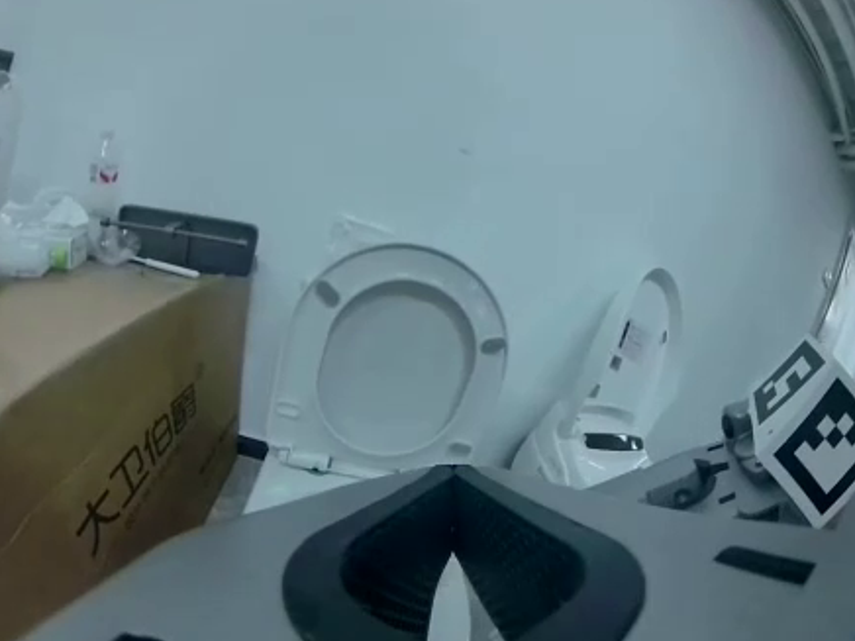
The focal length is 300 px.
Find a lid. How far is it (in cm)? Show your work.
Pixel: (391, 375)
Edge pixels: (284, 337), (501, 381)
Size in pixels = sqrt((501 - 284)^2 + (381 - 337)^2) = 221 px
Real size: about 35.6 cm
Distance = focal length * real size / size in pixels = 300 * 35.6 / 221 = 48.3 cm
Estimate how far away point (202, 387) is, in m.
0.498
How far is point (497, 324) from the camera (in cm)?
47.7
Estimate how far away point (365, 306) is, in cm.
43.8
